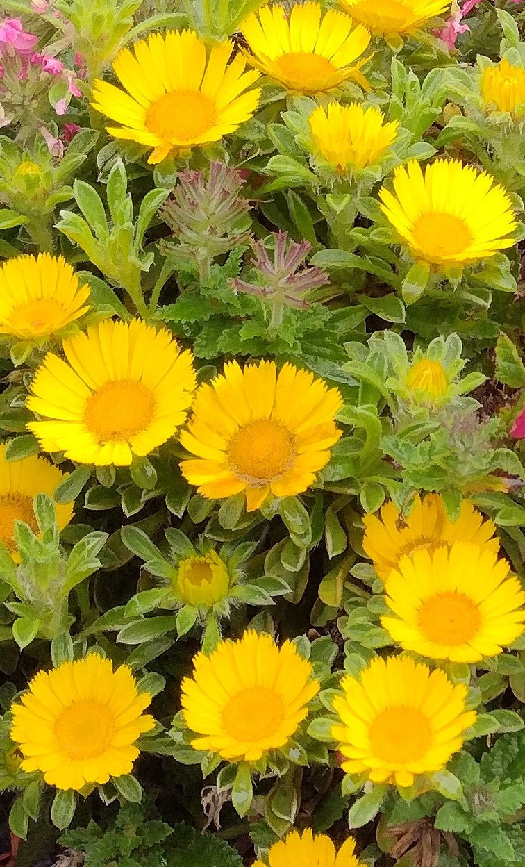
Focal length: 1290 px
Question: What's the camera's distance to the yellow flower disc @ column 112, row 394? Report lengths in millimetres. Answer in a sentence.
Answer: Its depth is about 309 millimeters.

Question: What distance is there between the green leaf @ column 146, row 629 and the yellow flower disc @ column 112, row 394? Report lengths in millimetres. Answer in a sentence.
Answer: My estimate is 57 millimeters.

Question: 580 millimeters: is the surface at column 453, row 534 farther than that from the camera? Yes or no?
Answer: No

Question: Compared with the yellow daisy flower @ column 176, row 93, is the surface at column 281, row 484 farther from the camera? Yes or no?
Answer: No

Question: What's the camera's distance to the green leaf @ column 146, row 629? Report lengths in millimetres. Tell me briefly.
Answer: 306 millimeters, roughly.

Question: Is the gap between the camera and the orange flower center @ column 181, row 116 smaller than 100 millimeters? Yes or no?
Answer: No

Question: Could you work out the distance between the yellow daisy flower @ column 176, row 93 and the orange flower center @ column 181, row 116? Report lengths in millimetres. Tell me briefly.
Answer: About 11 millimeters.

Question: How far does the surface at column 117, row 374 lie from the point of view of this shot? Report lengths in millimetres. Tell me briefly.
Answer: 312 millimeters from the camera.

